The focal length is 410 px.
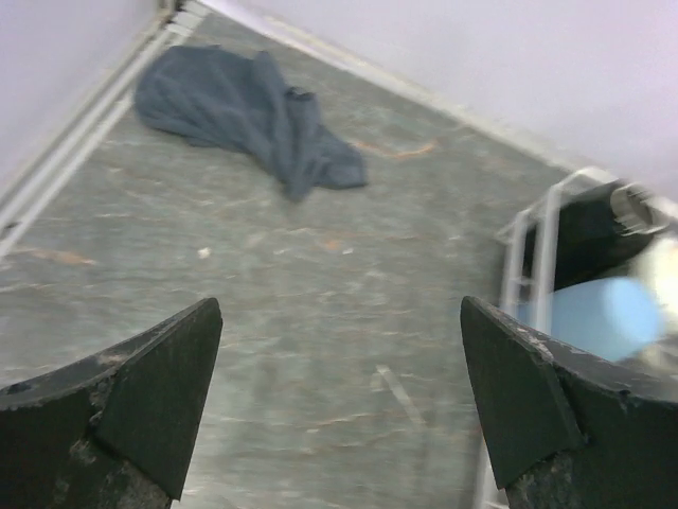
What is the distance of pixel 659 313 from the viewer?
1.006 feet

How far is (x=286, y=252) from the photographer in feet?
1.37

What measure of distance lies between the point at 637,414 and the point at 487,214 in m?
0.47

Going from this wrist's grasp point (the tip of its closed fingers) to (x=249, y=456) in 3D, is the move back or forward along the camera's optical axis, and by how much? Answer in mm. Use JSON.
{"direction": "forward", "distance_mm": 181}

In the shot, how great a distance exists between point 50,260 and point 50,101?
187mm

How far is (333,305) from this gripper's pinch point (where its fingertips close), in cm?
25.9

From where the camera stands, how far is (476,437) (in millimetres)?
383

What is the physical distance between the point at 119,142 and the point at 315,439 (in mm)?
352

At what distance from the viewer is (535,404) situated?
91 millimetres

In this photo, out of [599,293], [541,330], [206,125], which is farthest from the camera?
[206,125]

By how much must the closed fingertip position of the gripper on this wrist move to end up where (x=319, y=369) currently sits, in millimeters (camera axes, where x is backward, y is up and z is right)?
(-226, -86, -21)

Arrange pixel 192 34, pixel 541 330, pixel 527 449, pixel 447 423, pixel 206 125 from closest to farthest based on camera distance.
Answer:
pixel 527 449 < pixel 541 330 < pixel 447 423 < pixel 206 125 < pixel 192 34

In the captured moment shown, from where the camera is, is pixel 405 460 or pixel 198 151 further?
pixel 198 151

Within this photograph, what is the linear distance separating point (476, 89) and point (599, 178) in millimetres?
225

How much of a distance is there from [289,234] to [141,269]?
14.3 cm

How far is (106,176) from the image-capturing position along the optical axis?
1.329ft

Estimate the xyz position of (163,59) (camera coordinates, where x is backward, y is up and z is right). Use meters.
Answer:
(-0.462, 0.219, -0.205)

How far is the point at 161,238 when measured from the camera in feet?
1.28

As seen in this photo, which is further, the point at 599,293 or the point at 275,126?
the point at 275,126

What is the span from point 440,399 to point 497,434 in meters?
0.29

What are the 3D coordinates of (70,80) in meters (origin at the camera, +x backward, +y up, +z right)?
(-0.448, 0.190, -0.302)

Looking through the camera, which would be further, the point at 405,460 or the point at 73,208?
the point at 73,208

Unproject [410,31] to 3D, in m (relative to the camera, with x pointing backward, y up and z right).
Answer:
(-0.519, 0.281, 0.082)

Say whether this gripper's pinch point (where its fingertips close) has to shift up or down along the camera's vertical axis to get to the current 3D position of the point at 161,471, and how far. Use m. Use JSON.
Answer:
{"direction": "down", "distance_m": 0.034}

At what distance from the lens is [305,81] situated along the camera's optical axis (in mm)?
531

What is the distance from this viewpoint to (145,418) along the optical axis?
9.3 cm

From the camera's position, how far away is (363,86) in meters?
0.55
